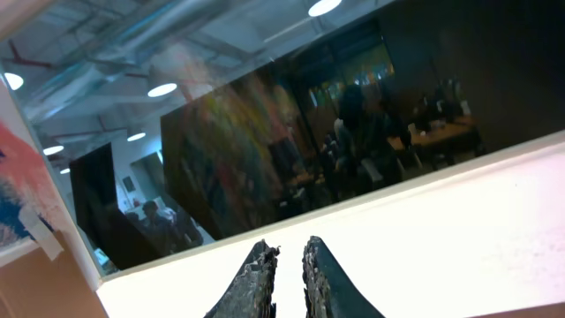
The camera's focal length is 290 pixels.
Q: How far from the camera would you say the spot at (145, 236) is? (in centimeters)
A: About 101.0 cm
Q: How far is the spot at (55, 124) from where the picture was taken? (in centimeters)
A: About 108.4 cm
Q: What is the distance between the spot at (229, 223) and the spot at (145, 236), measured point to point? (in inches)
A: About 12.8 in
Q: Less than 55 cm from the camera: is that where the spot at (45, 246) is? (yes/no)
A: No
